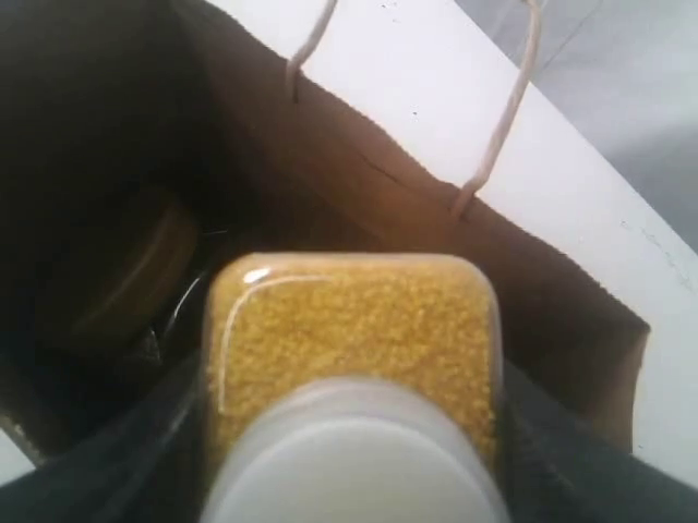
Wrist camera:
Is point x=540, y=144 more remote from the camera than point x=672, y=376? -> Yes.
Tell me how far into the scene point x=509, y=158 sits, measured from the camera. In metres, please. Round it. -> 0.52
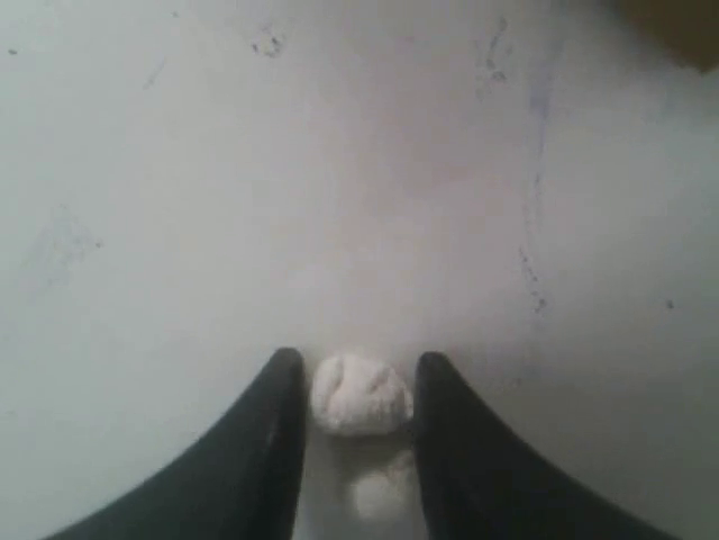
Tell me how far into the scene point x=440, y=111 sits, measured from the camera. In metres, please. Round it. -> 0.12
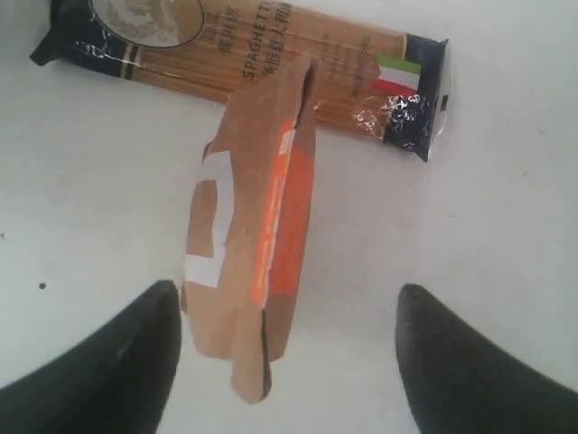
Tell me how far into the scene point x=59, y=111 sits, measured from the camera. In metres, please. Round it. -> 0.31
